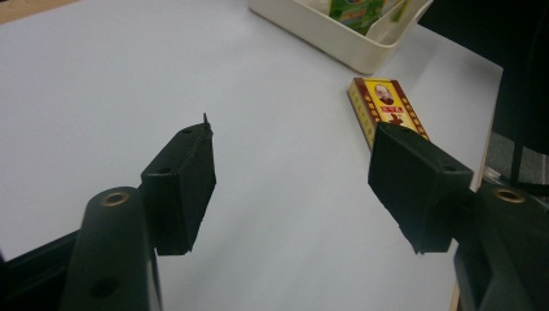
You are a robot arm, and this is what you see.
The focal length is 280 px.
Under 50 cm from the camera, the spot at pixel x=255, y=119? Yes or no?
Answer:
yes
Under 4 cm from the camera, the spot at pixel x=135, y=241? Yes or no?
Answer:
no
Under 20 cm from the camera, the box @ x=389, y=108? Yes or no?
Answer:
no
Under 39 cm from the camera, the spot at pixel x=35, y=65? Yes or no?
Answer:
yes
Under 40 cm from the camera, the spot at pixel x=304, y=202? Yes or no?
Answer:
yes
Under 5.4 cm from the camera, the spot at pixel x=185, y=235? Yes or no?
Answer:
no
